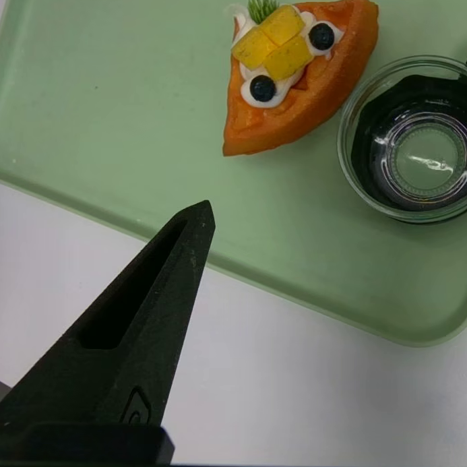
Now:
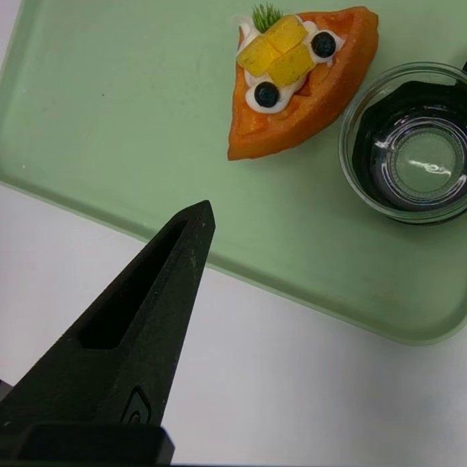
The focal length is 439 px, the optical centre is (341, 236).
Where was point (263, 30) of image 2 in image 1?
[258, 21]
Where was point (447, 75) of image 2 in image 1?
[450, 69]
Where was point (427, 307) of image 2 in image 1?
[427, 307]
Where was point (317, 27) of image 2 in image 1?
[314, 18]
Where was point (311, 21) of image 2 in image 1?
[309, 11]
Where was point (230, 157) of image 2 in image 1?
[226, 153]
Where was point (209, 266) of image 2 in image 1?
[208, 266]
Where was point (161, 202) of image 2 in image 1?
[155, 198]
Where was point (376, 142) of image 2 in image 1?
[375, 138]
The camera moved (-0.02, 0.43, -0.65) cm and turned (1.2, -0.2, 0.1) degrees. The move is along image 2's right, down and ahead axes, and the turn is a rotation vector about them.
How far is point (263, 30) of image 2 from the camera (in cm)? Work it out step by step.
Same point in image 1: (258, 21)
Lens distortion: small
Without the rotation = (258, 21) rotated by (-1.2, 0.2, -0.1) degrees = (260, 33)
Disparity in x = 260 - 263 = -3 px, too small to triangulate
Depth by eye ≈ 23.5 cm
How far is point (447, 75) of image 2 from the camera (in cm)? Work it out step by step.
Same point in image 1: (450, 69)
Lens distortion: small
Without the rotation = (450, 69) rotated by (-1.2, 0.2, -0.1) degrees = (451, 79)
Disparity in x = 451 - 447 = 4 px, too small to triangulate
Depth by eye ≈ 20.6 cm
